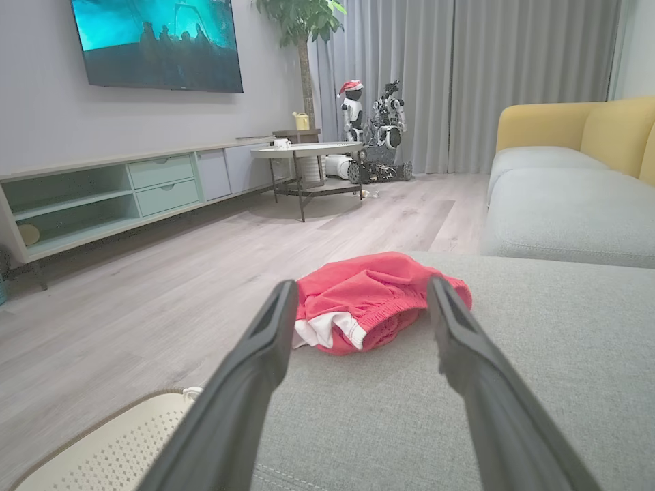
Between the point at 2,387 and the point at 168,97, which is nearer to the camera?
the point at 2,387

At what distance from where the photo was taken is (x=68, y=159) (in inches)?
71.68

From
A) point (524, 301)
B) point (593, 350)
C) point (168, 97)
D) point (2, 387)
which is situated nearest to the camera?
point (593, 350)

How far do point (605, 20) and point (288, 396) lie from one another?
160.04 inches

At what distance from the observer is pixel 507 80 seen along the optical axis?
10.455 ft

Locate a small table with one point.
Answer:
(306,153)

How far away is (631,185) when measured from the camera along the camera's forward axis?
105.4 centimetres

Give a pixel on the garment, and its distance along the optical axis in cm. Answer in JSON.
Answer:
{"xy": [367, 299], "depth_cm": 35.7}

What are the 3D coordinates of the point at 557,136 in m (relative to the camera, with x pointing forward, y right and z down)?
(2.414, 1.766, -0.843)

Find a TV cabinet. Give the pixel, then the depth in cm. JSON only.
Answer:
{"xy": [107, 191], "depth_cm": 183.6}

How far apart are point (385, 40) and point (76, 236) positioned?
3.401 m

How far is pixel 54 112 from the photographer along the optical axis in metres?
1.741

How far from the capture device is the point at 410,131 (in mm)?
3742

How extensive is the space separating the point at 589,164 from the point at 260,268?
172.7 cm

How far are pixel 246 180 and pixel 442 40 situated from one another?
2.505m

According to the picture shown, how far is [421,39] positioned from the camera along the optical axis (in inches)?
134.98

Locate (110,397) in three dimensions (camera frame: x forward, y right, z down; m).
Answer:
(0.849, -0.540, 0.379)

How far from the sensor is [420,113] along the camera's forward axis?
3.647 metres

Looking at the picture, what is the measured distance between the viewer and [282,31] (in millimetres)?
3278

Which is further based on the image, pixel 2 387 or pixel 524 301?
pixel 2 387
